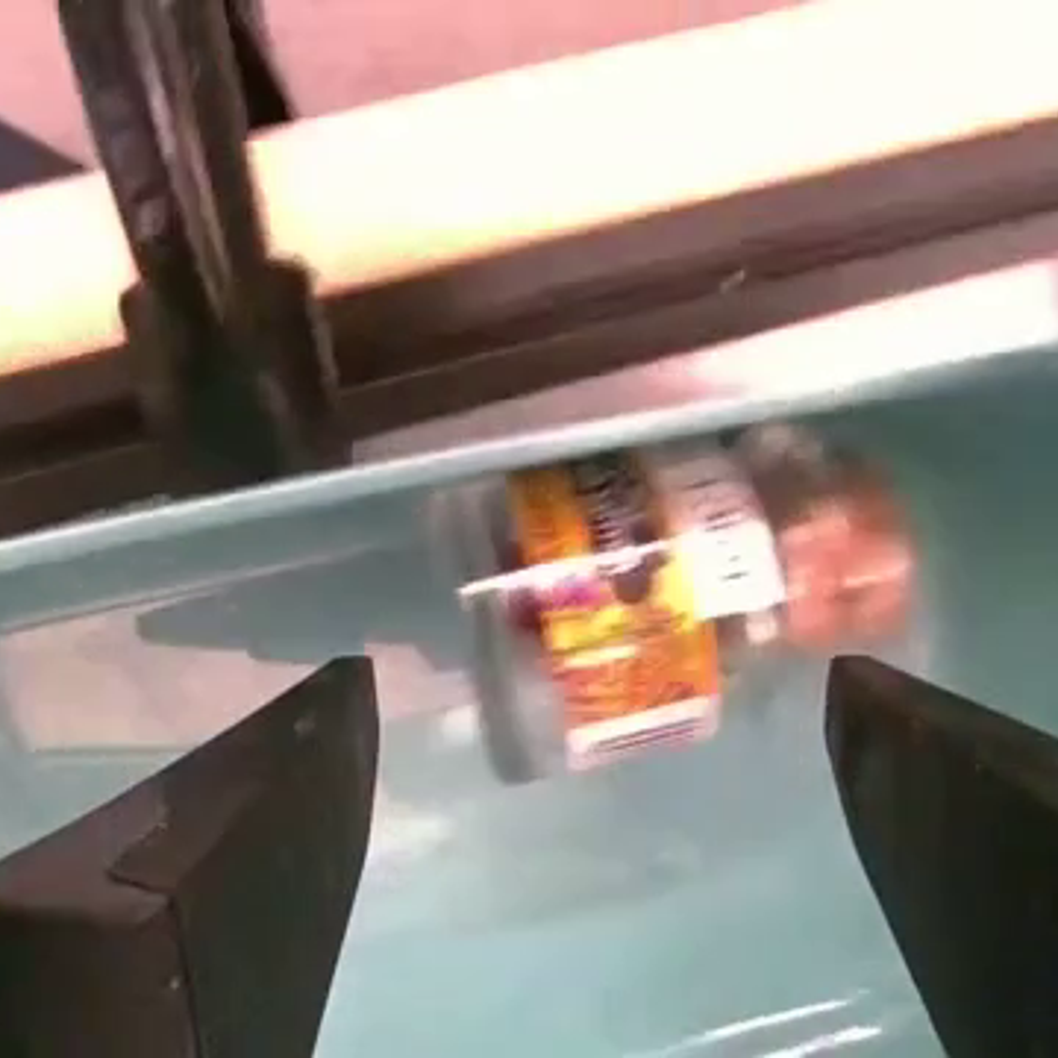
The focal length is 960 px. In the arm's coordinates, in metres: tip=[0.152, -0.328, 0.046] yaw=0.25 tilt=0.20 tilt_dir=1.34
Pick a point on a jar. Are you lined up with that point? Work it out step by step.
Jar: at (680, 598)
Spot straight below the gripper: (600, 671)
Error right in the image: about 0.010 m
Error up in the image: about 0.009 m
Image right, in the arm's axes = (cos(yaw), sin(yaw)) = (cos(0.25), sin(0.25)) = (0.969, 0.247)
Image up, in the arm's axes = (-sin(yaw), cos(yaw)) = (-0.247, 0.969)
Move = error right * image right + error up * image up = 0.010 * (0.969, 0.247) + 0.009 * (-0.247, 0.969) = (0.007, 0.011) m
New position = tip + move = (0.152, -0.328) + (0.007, 0.011) = (0.159, -0.317) m
Length of the move = sqrt(0.007^2 + 0.011^2) = 0.013 m
Lined up (within 0.02 m)? 0.013 < 0.02, so yes
